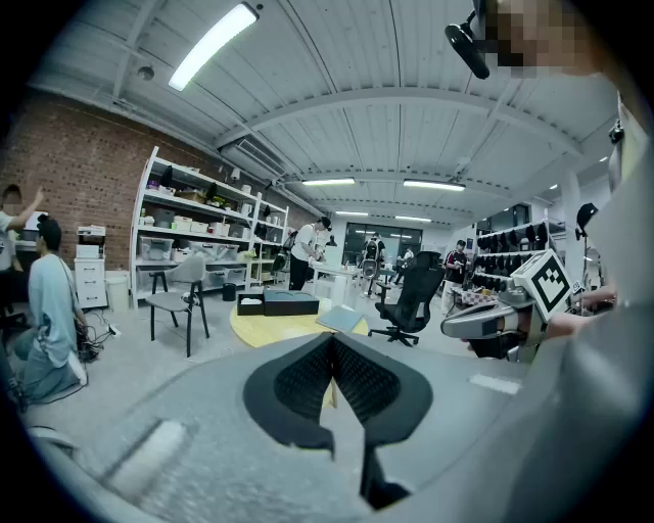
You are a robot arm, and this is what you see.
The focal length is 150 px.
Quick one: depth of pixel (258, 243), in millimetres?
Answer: It's 3185 millimetres away.
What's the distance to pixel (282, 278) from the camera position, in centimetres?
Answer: Close to 388.8 centimetres.
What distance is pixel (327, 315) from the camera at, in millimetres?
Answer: That's 675 millimetres.
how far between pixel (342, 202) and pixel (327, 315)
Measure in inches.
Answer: About 199.7 inches apart.
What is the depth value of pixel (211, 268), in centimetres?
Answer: Estimated at 218.0 centimetres.
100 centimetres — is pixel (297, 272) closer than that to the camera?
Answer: no
